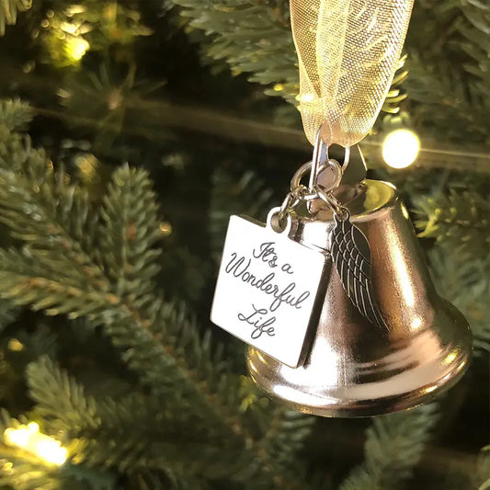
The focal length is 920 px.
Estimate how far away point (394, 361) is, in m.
0.147
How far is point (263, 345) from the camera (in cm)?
14.7
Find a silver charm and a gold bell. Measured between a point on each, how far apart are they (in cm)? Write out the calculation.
Silver charm: at (267, 287), depth ≈ 14.7 cm
Gold bell: at (361, 346), depth ≈ 14.7 cm
Offset in the image plane ≈ 1.8 cm
Depth offset = 14.7 - 14.7 = 0.0 cm
Straight-line distance = √(offset in the image plane² + depth offset²) = √(1.8² + 0.0²) = 1.8 cm
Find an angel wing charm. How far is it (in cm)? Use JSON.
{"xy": [355, 267], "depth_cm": 14.2}
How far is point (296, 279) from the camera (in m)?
0.143
